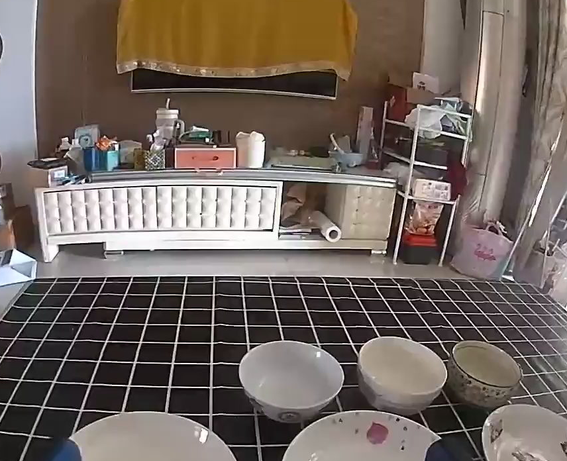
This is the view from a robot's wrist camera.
I need to know if point column 187, row 354 is closer than 20 cm to the camera. Answer yes or no.
=> no
How far would I have to move to get from point column 46, row 403 to point column 376, row 316 in a straight line in centimeters? Tell me briefly.
=> As the crow flies, point column 46, row 403 to point column 376, row 316 is 52 cm.
Find the distance between point column 283, row 124 and the camera. Report lengths in centimeters. Tell me briefly.
=> The distance from the camera to point column 283, row 124 is 211 cm.
